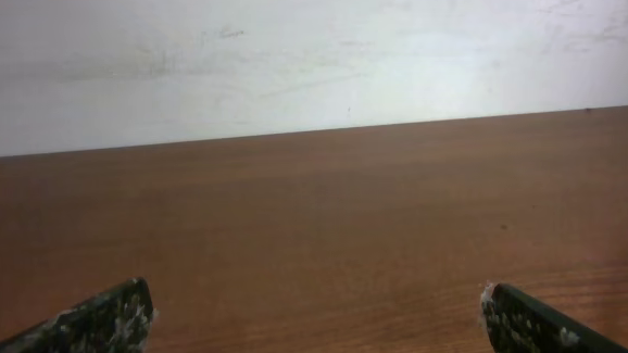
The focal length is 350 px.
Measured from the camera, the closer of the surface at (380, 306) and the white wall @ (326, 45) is the surface at (380, 306).
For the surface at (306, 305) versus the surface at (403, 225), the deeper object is the surface at (403, 225).
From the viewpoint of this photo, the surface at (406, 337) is 27.3 centimeters away.
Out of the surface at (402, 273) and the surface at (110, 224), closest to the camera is the surface at (402, 273).
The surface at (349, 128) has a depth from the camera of 63.4 centimeters.
